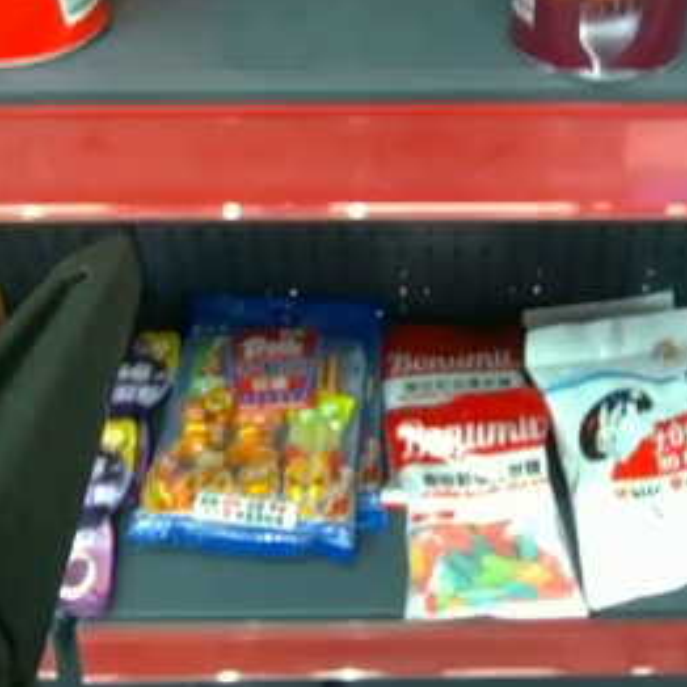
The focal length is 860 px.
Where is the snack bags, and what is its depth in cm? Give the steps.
Location: (260, 426)
Edges: (164, 417), (376, 433)
Span in the image = √((376 - 164)² + (433 - 417)²) = 213 px
True span ≈ 16.5 cm
Distance = focal length · true span / span in the image = 860 · 16.5 / 213 = 66.6 cm
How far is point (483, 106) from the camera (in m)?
0.301
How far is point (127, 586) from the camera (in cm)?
60.6
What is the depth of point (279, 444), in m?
0.653
